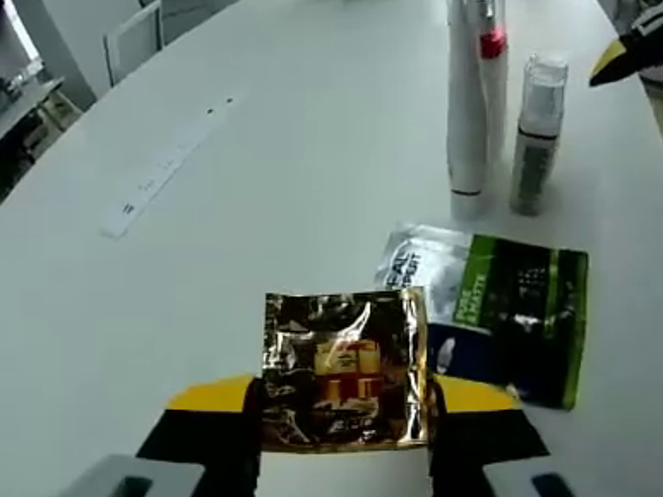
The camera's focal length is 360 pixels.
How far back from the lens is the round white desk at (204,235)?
About 35 cm
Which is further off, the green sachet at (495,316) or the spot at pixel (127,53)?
The spot at pixel (127,53)
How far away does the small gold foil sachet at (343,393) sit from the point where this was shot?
About 12 cm
